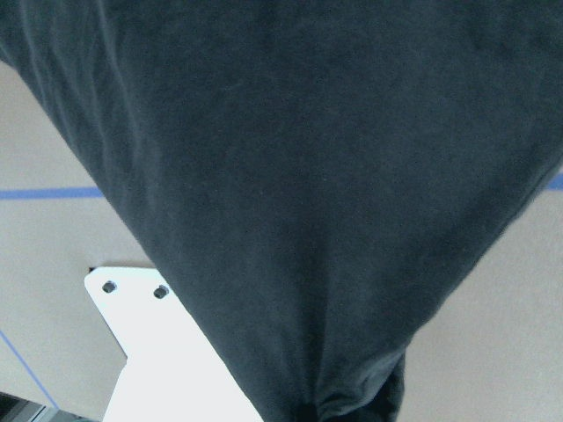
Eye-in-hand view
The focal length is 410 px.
Operator: What is the direct line distance between the surface at 24,179 and the surface at 40,267? Use a full sentence.
Robot: The segment joining the surface at 24,179 and the surface at 40,267 has a length of 11.5 cm.
Operator: Check: the surface at 40,267 nearer than 62 cm to camera? Return a boolean.
Robot: true
Operator: What's the camera depth reading for the surface at 112,333? Use a full sentence.
Robot: The distance from the camera to the surface at 112,333 is 43.3 cm.
Operator: From the camera, how far is the surface at 24,179? Use a full sentence.
Robot: The surface at 24,179 is at a depth of 36.0 cm.
Operator: camera to the surface at 69,264 distance pls
Use a full sentence.
Robot: The range from the camera to the surface at 69,264 is 40.5 cm.
Operator: How far is the surface at 149,343 from me, looking through this camera? Use a full sentence.
Robot: The z-distance from the camera to the surface at 149,343 is 39.9 cm.
Operator: If you measured from the camera, would the surface at 481,337 or the surface at 392,29 be closer? Use a full sentence.
Robot: Between the surface at 481,337 and the surface at 392,29, the lens is nearest to the surface at 392,29.
Operator: How far do you reckon the surface at 112,333 is from the surface at 69,264? Use a full sentence.
Robot: The straight-line distance between the surface at 112,333 and the surface at 69,264 is 8.8 cm.
